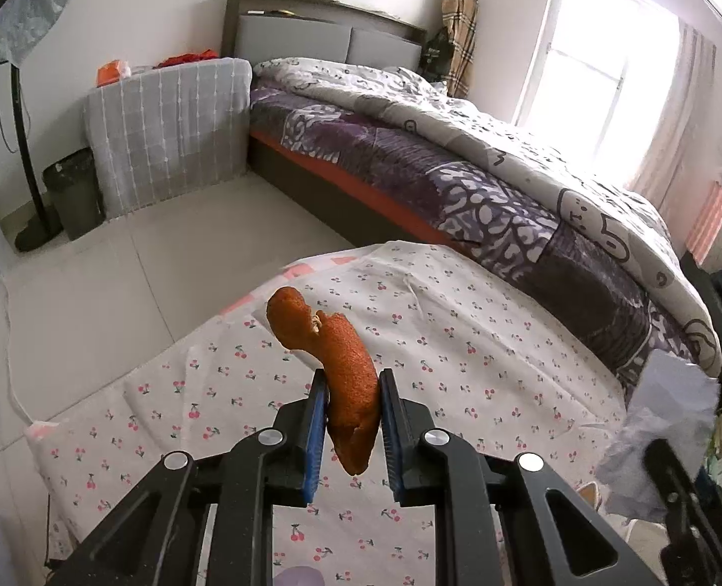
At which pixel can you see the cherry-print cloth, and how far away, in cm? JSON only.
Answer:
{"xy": [456, 356], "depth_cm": 38.2}

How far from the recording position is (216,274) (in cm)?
78.8

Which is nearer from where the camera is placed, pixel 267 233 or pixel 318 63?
pixel 267 233

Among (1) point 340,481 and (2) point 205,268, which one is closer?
(1) point 340,481

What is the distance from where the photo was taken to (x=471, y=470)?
0.062 meters

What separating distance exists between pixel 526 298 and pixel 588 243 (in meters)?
0.231

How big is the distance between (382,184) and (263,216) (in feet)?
1.607

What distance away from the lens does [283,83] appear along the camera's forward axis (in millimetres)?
1106

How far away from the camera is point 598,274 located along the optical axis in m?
0.459

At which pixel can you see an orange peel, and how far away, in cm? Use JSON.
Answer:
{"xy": [346, 376], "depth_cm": 10.6}

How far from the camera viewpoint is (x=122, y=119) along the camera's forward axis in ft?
2.225

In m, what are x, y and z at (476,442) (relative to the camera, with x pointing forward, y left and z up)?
(0.298, -0.129, -0.165)

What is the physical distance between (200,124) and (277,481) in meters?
1.237

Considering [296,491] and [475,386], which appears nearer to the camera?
[296,491]

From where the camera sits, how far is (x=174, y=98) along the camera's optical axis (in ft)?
2.552

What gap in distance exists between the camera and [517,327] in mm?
430

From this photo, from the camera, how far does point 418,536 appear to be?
219 millimetres

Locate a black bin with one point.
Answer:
(74,191)

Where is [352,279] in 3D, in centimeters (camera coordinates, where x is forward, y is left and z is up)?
(46.4, 1.3, 2.0)

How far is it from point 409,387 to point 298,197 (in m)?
0.917

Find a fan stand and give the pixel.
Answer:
(24, 141)
